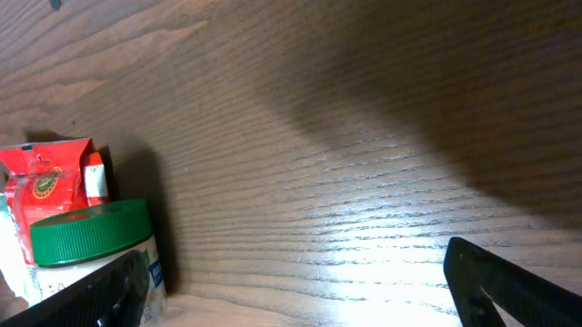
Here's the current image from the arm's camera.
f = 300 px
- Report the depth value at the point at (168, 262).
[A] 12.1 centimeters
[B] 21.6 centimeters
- B
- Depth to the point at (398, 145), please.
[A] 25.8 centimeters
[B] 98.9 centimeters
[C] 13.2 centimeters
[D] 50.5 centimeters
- C
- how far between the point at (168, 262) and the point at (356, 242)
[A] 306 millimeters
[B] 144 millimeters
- B
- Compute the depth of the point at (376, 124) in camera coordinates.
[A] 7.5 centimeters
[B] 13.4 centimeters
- B
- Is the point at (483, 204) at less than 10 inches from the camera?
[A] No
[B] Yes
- B
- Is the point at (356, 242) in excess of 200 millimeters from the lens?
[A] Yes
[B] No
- B
